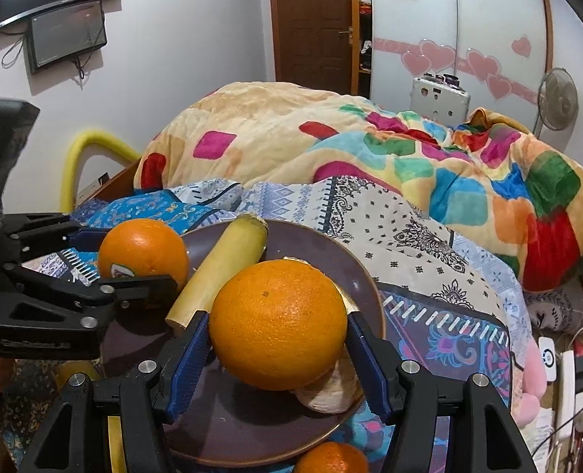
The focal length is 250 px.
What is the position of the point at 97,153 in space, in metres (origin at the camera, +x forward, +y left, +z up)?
(0.955, 0.952, 0.437)

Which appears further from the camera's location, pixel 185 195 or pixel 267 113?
pixel 267 113

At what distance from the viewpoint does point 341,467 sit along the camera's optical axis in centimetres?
7.7

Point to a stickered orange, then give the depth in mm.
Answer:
(143, 248), 133 mm

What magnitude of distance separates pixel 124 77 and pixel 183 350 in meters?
1.50

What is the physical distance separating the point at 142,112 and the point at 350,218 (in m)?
1.42

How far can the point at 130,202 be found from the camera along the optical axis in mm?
297

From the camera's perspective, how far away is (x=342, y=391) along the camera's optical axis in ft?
0.35

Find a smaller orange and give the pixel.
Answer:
(331, 472)

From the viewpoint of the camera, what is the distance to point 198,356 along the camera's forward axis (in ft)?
0.28

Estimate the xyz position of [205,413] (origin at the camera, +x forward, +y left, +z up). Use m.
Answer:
(0.111, 0.046, -0.098)

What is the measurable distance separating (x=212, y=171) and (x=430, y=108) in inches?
54.76

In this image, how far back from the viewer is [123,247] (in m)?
0.13

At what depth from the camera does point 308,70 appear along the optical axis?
2.15m

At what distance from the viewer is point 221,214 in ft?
0.88

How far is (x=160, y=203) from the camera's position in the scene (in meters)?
0.29

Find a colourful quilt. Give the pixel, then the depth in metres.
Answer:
(408, 162), 0.441 metres

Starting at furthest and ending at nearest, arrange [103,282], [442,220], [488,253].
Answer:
[442,220] > [488,253] > [103,282]

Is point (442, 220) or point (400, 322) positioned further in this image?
point (442, 220)

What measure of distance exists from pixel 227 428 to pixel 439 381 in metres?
0.11

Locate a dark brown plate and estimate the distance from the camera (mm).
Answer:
(243,431), 102 mm
